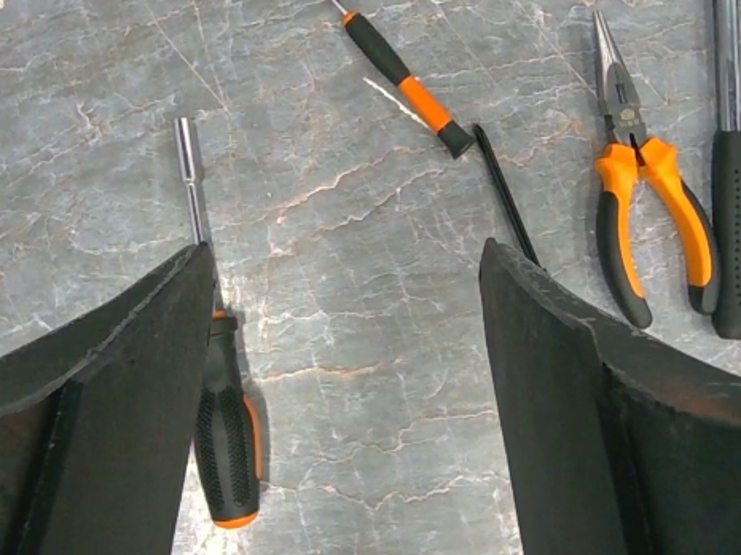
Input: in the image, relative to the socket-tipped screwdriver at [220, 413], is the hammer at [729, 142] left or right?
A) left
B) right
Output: B) right
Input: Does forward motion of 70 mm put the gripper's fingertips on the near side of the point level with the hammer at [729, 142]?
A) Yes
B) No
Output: A) Yes
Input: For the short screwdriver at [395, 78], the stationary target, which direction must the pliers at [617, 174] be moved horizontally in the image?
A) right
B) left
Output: B) left
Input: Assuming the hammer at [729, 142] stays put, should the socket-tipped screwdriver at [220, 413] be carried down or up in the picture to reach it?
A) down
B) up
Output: B) up
